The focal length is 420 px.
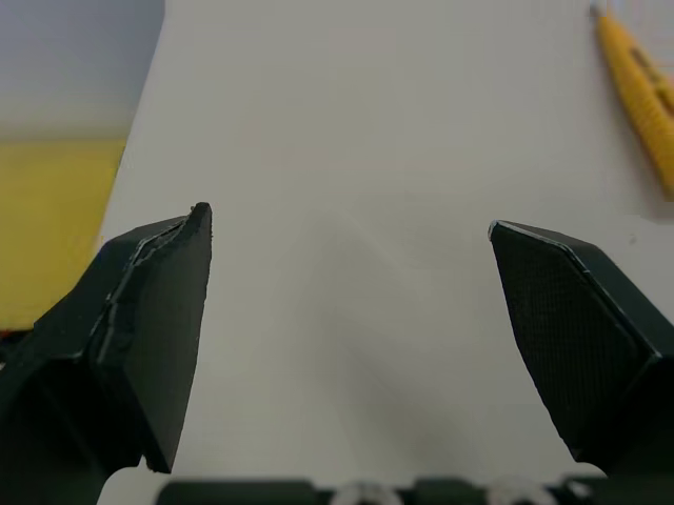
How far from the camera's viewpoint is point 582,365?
2.61 inches

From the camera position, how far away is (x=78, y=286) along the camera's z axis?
61mm

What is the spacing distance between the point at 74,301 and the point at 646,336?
0.08 m

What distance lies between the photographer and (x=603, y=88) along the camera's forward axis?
197 mm

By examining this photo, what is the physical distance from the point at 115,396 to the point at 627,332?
0.235ft

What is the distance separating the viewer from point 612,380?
60mm

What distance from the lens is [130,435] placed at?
0.06 m

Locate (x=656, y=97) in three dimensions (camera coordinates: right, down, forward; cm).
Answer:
(14.2, -6.9, 18.2)

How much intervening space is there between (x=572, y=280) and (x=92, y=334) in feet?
0.24

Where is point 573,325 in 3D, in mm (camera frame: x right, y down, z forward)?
(39, 12, 68)

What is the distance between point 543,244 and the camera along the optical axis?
76 millimetres

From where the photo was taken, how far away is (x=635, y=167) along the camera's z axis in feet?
0.56

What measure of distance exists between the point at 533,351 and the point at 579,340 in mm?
15

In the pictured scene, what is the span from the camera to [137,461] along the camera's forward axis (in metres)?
0.06

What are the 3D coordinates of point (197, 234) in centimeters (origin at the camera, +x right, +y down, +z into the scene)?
(-2.8, -0.4, 8.3)

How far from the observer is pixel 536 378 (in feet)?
0.26

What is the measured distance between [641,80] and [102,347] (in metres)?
0.23

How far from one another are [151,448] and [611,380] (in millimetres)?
70
